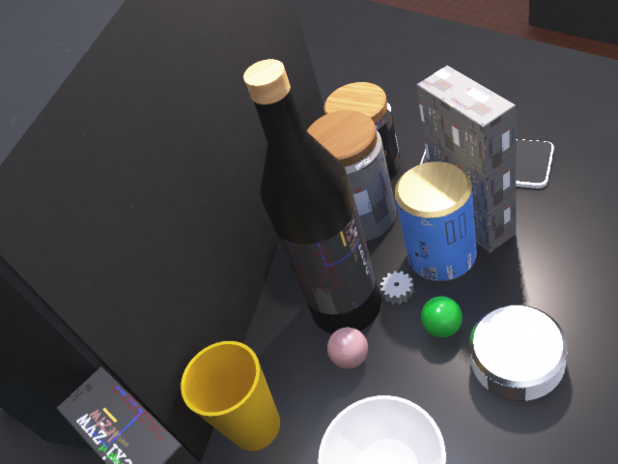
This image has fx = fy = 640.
Query: What distance separates the bottle at x=312, y=210 from the camera? Use cm. A rough figure will do. Just the number.
Result: 52
Query: What's the z-distance of the ball at x=348, y=348 from the camera? Use cm. A rough figure will do. Just the number.
Result: 61
Query: Depth of the cup at x=226, y=387 from the viewer? Use cm. A rough figure will do. Just the number.
Result: 60
Query: Estimate the distance that separates the cup at x=226, y=387 and the box at x=474, y=147. Use cm. A rough figure will do. Just the number.
Result: 32
Query: Give the depth of the surface at x=340, y=420 relative to the camera. Use cm. A rough figure will do. Just the number.
Result: 56
Query: Tell me the distance from the viewpoint to the box at x=474, y=147. Use cm. A rough figure will do. Just the number.
Result: 58
Query: Who's closer to the camera, the surface at x=218, y=444 or the surface at x=389, y=156?
Result: surface at x=218, y=444
